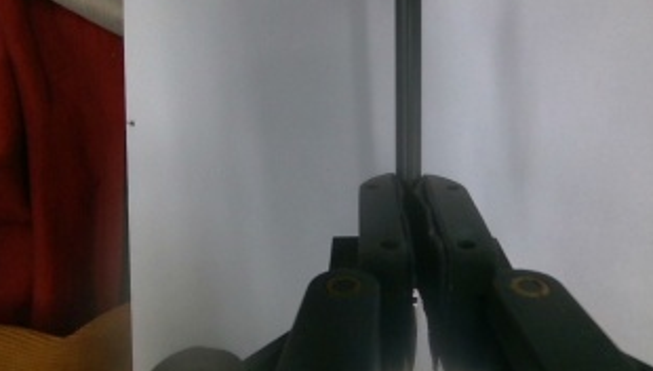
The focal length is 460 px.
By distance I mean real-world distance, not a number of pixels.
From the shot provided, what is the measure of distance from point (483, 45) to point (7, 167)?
0.201 m

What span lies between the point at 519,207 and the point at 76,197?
20.3 cm

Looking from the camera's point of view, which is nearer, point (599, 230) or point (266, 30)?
point (599, 230)

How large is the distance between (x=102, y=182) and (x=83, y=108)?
38 millimetres

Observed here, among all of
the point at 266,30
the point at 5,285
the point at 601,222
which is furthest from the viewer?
the point at 5,285

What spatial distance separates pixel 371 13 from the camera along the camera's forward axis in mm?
156

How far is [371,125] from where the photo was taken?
0.512 ft

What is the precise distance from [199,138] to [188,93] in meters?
0.016

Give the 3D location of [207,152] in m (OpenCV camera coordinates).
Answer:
(-0.042, -0.012, 0.167)

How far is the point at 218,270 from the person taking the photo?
0.166 meters

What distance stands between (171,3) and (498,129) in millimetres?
124

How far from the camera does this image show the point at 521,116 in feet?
0.482

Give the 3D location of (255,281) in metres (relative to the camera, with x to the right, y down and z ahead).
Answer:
(-0.024, 0.034, 0.163)

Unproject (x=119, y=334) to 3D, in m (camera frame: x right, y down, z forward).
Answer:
(-0.092, 0.066, 0.212)

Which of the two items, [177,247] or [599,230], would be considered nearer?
[599,230]

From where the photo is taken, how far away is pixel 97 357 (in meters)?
0.209

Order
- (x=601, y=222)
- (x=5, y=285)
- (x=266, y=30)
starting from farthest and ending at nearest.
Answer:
1. (x=5, y=285)
2. (x=266, y=30)
3. (x=601, y=222)

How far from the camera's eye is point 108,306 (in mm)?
238

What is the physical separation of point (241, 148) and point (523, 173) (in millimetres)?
97

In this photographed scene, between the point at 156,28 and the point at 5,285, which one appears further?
the point at 5,285

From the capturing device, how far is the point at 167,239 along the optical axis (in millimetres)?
169

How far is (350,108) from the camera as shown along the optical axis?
0.158 m

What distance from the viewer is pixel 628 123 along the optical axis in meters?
0.141
